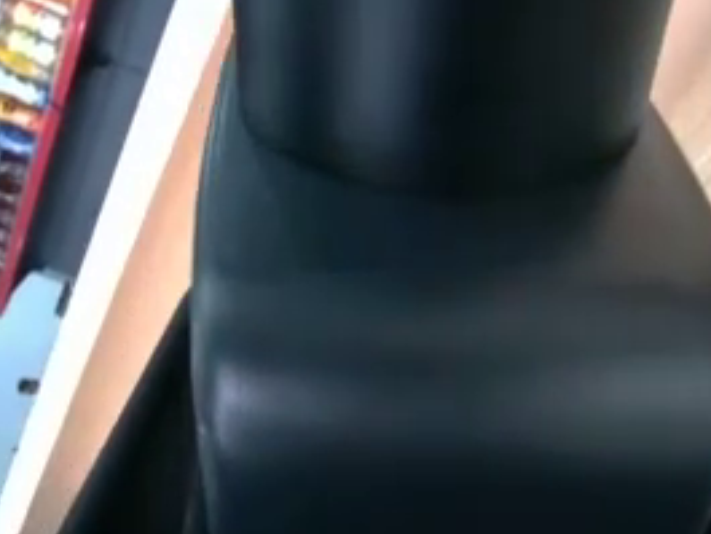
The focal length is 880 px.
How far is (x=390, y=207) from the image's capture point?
63mm

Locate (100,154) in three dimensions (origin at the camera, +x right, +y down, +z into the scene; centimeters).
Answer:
(-63.2, -27.5, 220.3)

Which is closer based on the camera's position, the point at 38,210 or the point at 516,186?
the point at 516,186

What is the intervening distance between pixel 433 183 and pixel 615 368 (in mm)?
18

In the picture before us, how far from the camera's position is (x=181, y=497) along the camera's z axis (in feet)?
0.275

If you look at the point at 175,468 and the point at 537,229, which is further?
the point at 175,468

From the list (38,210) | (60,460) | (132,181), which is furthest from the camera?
(38,210)

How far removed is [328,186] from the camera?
64 mm

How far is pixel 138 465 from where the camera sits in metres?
0.086

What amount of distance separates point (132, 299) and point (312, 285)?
0.413 m

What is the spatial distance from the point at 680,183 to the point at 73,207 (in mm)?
2366

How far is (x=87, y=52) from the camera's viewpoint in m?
1.996

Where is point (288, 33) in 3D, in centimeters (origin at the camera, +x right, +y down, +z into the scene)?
(-0.5, -1.6, 6.2)

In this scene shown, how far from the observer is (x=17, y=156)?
6.950 ft

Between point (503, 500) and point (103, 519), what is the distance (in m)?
0.040

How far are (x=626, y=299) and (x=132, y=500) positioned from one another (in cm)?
5.0

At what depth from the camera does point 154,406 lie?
0.305 ft

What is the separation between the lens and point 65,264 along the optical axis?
2.427 m

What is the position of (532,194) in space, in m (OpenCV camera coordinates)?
(0.013, -0.005, 0.064)

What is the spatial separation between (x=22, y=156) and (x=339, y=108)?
7.271 feet

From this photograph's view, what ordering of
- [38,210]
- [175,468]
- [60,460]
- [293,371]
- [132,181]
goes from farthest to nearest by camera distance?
[38,210] → [60,460] → [132,181] → [175,468] → [293,371]

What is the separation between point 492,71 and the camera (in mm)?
59
